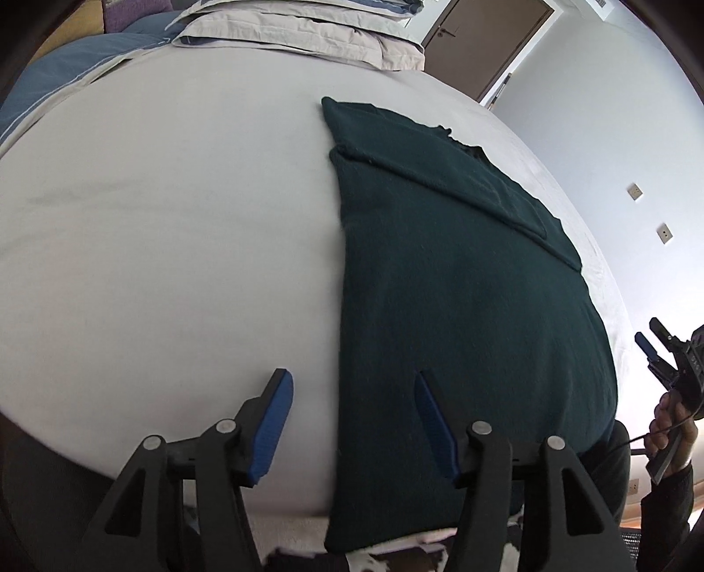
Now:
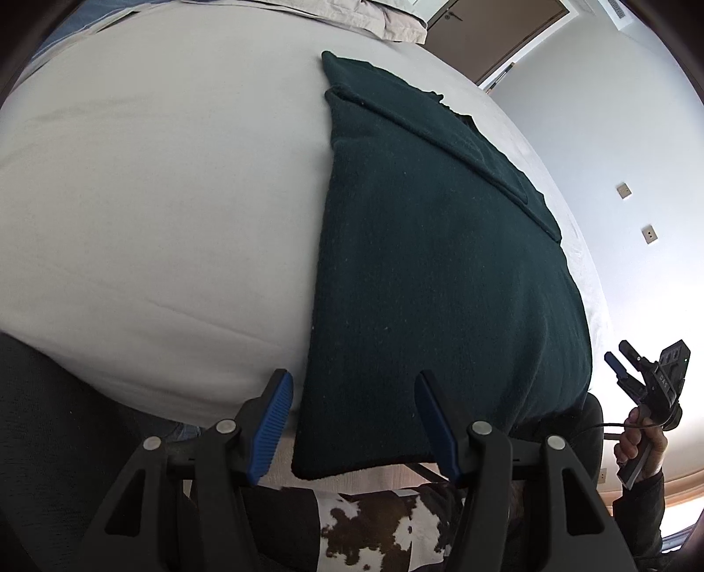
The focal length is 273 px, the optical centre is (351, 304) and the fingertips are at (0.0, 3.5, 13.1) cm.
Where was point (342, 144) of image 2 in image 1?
[353, 229]
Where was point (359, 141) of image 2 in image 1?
[371, 217]
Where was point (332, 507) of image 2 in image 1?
[363, 568]
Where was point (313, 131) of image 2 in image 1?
[320, 208]
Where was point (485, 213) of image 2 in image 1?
[506, 268]
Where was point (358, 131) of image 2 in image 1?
[369, 202]
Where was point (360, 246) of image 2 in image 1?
[380, 350]
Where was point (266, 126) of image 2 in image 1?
[270, 210]
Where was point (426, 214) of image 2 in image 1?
[446, 290]
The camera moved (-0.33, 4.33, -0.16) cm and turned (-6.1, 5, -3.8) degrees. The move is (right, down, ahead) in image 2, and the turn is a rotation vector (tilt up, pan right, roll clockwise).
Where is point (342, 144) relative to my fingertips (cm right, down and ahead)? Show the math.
Same point in image 1: (353, 229)
Lens distortion: too large to triangulate
Depth by eye ≈ 17.2 cm
Right of the camera ≈ -0.6 cm
Down from the camera ≈ -11.5 cm
Offset = (right, down, depth) - fingertips = (-0.6, -11.5, 17.2) - (0.0, 3.5, 13.1) = (-0.6, -15.0, 4.1) cm
Between the fingers? no
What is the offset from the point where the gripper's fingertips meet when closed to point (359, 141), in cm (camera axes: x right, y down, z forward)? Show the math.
Same point in image 1: (371, 217)
Lens distortion: too large to triangulate
Depth by eye ≈ 18.3 cm
Right of the camera ≈ 0.7 cm
Down from the camera ≈ -12.5 cm
Offset = (right, down, depth) - fingertips = (0.7, -12.5, 18.3) - (0.0, 3.5, 13.1) = (0.7, -16.0, 5.2) cm
Between the fingers? no
